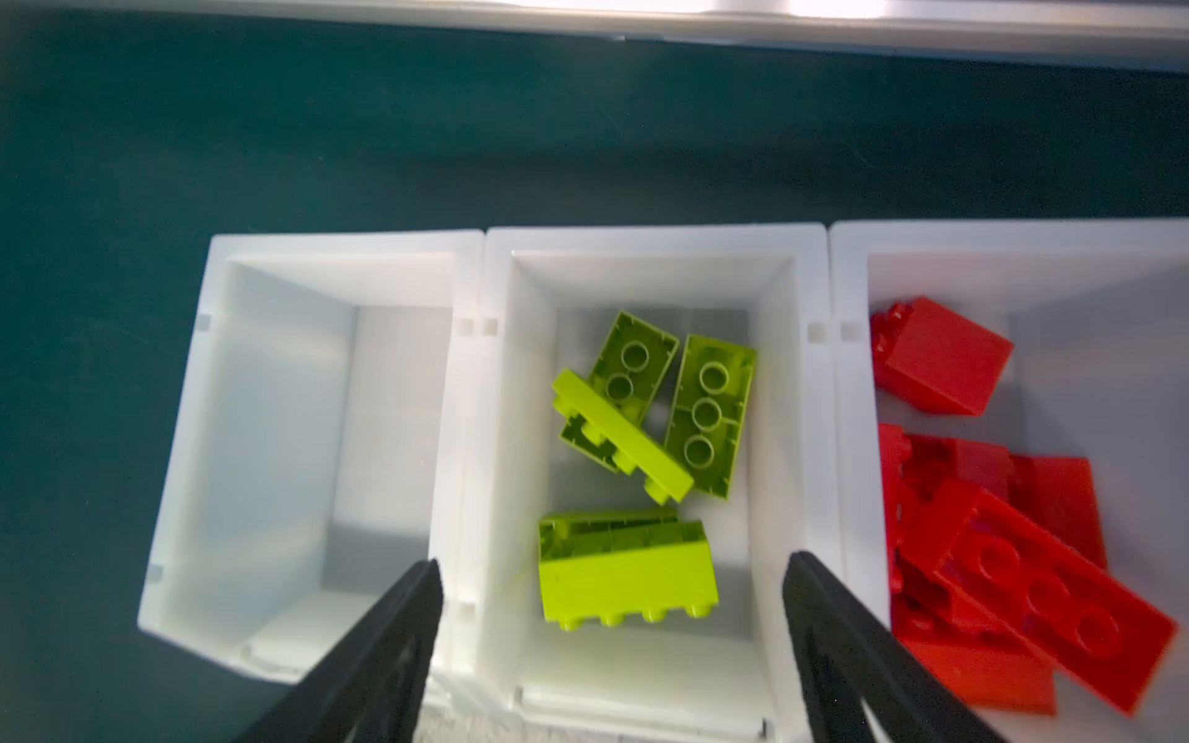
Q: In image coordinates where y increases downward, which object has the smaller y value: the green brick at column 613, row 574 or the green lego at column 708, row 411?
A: the green lego
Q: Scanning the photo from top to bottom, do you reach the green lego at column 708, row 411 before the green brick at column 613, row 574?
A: yes
